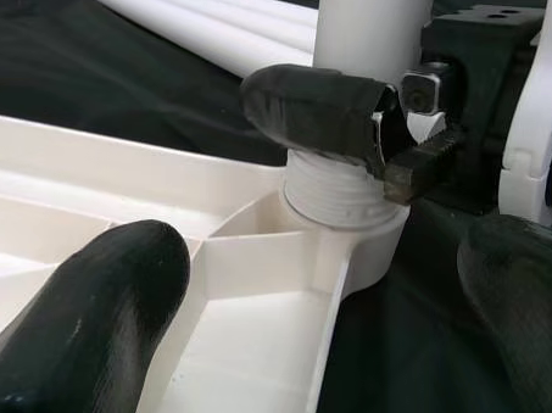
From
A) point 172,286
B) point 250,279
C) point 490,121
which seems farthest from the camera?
point 250,279

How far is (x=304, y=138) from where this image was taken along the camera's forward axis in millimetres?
163

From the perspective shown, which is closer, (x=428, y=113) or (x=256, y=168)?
(x=428, y=113)

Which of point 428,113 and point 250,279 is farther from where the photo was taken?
point 250,279

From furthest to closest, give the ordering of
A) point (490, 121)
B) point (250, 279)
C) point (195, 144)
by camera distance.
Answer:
point (195, 144), point (250, 279), point (490, 121)

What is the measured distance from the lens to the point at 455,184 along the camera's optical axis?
0.139 meters

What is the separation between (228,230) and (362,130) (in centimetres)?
8.5

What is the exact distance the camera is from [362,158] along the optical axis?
5.81 inches

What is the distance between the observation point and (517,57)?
124 millimetres

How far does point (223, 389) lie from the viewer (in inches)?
6.51

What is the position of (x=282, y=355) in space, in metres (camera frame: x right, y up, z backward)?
(0.002, -0.053, -0.177)

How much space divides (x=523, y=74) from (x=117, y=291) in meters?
0.109

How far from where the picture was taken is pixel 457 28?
0.434 ft

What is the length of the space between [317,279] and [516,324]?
12.4 cm

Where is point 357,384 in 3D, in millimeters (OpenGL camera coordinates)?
(29, -64, -179)

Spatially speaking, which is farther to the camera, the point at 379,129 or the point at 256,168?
the point at 256,168

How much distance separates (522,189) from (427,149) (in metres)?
0.025

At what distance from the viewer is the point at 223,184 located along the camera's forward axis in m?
0.234

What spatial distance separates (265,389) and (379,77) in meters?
0.110

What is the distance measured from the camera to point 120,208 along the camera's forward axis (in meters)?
0.243

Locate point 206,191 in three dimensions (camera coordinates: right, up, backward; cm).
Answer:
(-3.3, 0.7, -23.8)

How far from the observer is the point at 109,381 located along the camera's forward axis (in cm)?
6.4

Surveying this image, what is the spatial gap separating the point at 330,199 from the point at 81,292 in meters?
0.127
